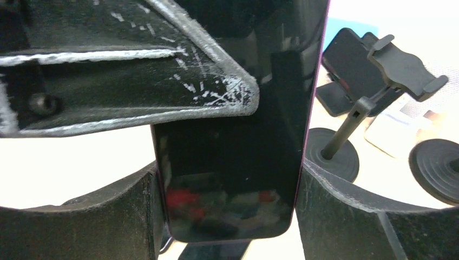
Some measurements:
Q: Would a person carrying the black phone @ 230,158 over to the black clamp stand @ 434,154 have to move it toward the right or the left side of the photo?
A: right
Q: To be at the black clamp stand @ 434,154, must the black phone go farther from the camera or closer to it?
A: farther
